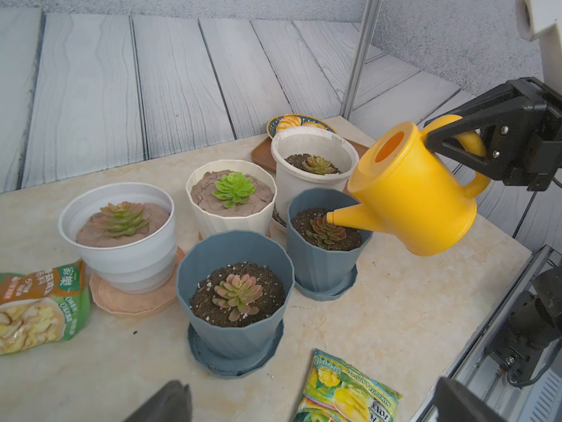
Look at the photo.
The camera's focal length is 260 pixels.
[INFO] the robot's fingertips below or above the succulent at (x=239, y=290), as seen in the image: below
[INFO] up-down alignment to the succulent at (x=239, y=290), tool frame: down by 12 cm
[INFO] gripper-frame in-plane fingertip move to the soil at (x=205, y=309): left by 13 cm / down by 14 cm
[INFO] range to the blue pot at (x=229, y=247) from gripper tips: 29 cm
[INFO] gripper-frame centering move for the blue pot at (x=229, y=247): left by 10 cm / down by 9 cm
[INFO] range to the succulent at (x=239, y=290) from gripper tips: 26 cm
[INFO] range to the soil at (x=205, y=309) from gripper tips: 27 cm
